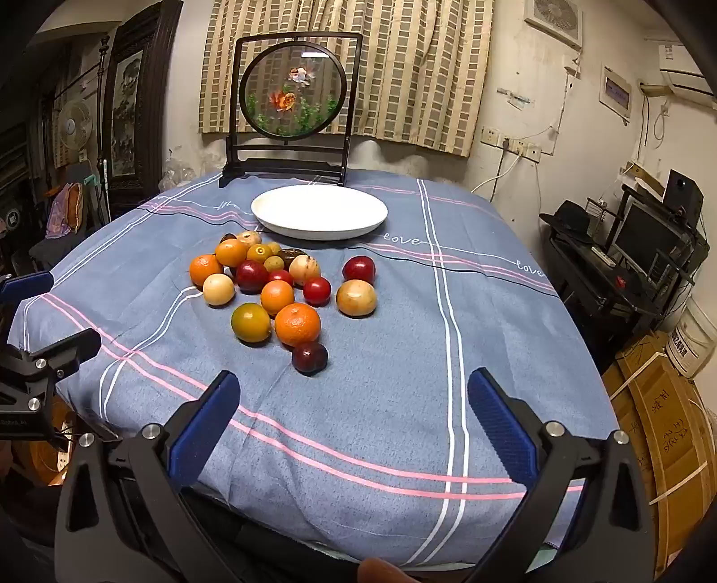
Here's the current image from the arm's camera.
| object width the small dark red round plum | 1.3 inches. |
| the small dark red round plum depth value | 9.1 inches. |
